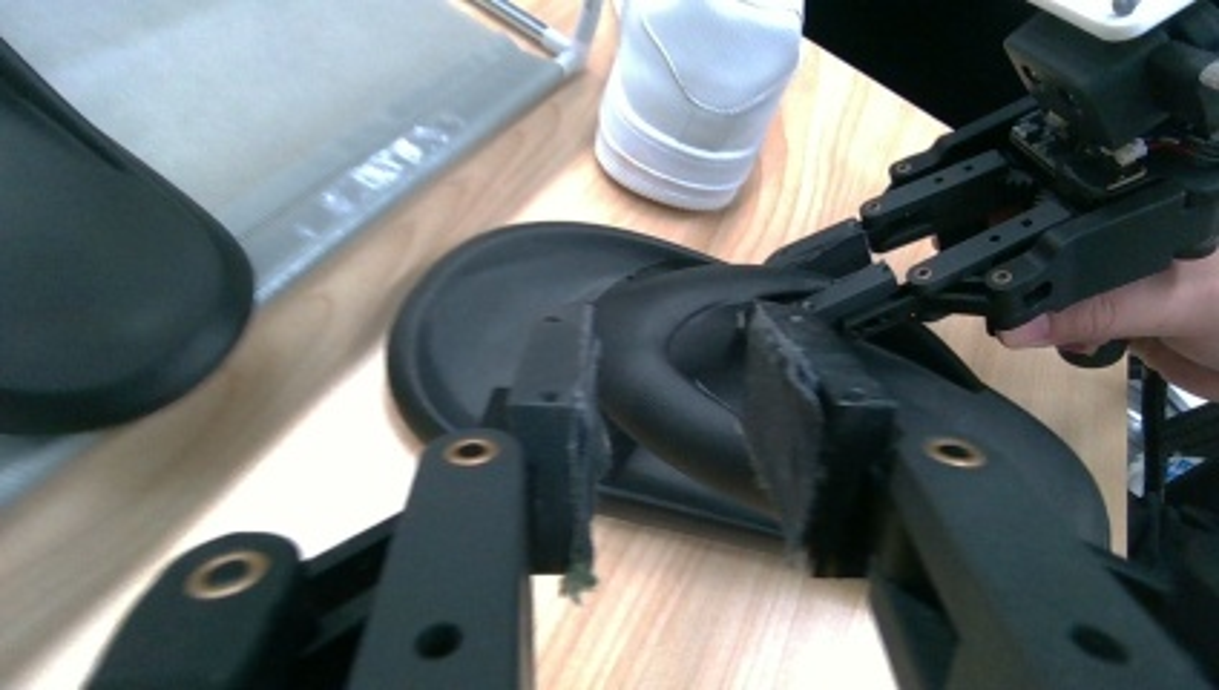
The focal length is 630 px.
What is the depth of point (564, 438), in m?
0.077
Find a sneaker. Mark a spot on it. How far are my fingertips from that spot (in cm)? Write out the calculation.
Where the fingertips would meet: pixel (665, 356), depth ≈ 11.2 cm
Sneaker: pixel (708, 50), depth ≈ 25.1 cm
Forward = object depth − fingertip depth = 25.1 − 11.2 = 13.9 cm
Right of the fingertips ≈ 3.0 cm
Down from the fingertips ≈ -12.1 cm
Distance = √(forward² + right² + down²) = √(13.9² + 3.0² + (-12.1)²) = 18.7 cm
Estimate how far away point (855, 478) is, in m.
0.078
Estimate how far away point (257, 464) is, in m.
0.202
